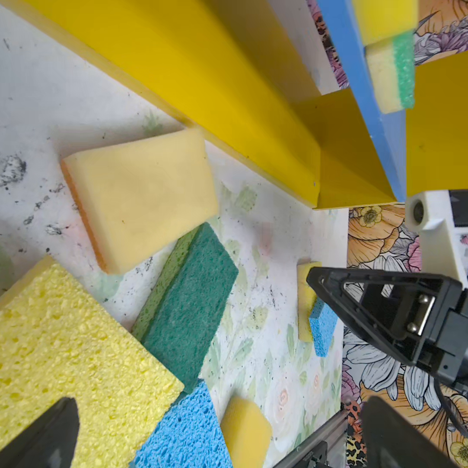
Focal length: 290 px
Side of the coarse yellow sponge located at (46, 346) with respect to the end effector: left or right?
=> Confirmed: left.
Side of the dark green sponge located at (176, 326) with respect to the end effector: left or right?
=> Confirmed: left.
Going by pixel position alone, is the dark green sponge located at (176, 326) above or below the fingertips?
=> In the photo, the dark green sponge located at (176, 326) is above the fingertips.
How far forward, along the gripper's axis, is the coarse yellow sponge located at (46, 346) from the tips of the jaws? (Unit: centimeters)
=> Around 4.5 cm to go.
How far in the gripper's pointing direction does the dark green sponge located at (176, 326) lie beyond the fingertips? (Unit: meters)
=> The dark green sponge located at (176, 326): 0.112 m.
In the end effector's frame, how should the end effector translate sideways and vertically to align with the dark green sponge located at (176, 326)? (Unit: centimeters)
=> Move 3.3 cm left and 6.0 cm down.
